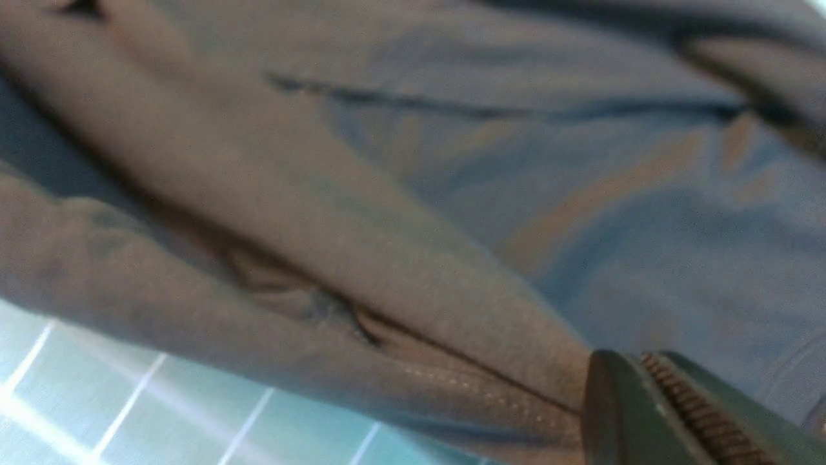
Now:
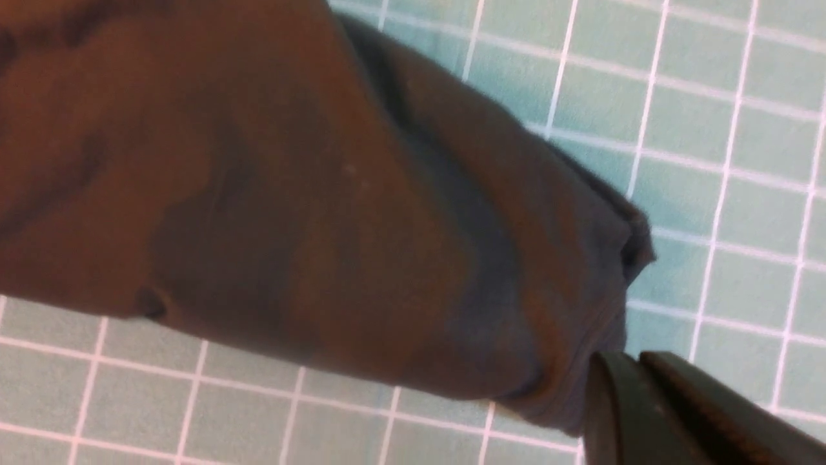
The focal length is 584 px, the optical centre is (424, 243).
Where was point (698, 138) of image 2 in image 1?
out of view
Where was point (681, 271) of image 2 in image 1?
out of view
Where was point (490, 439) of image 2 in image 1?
out of view
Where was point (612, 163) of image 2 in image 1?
out of view
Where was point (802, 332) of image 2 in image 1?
out of view
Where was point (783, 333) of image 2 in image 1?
out of view
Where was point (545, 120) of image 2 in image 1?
out of view
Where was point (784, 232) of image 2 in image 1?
out of view
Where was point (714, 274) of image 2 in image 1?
out of view
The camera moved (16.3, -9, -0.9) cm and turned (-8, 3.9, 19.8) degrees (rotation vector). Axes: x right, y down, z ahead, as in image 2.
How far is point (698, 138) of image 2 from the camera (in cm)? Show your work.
Same point in image 1: out of view, so can't triangulate
Depth by eye ≈ 30.2 cm
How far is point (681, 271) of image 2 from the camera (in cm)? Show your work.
Same point in image 1: out of view, so can't triangulate
Depth by eye ≈ 29.8 cm
